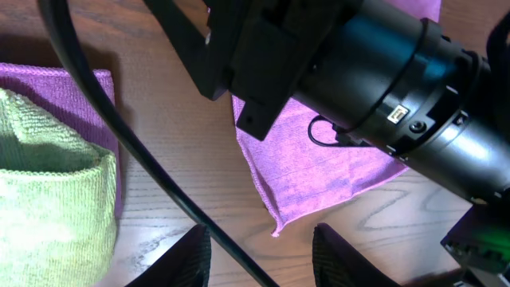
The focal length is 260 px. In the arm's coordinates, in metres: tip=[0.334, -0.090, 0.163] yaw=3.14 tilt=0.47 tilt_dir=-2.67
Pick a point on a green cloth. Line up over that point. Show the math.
Green cloth: at (66, 174)
Where the gripper would land: (181, 138)
Offset right in the image ≈ -0.078 m
Offset up in the image ≈ 0.000 m
Image right, in the arm's axes = (cos(yaw), sin(yaw)) = (cos(3.14), sin(3.14)) = (-1.000, 0.002)
Image up, in the arm's axes = (-sin(yaw), cos(yaw)) = (-0.002, -1.000)
Move = offset right × image right + offset up × image up = -0.078 × (-1.000, 0.002) + 0.000 × (-0.002, -1.000) = (0.078, 0.000) m
Target = tip + move = (0.334, -0.090) + (0.078, 0.000) = (0.412, -0.090) m
Distance to move = √(0.078² + 0.000²) = 0.078 m
Lined up already (within 0.02 m)? 0.078 ≥ 0.02, so no
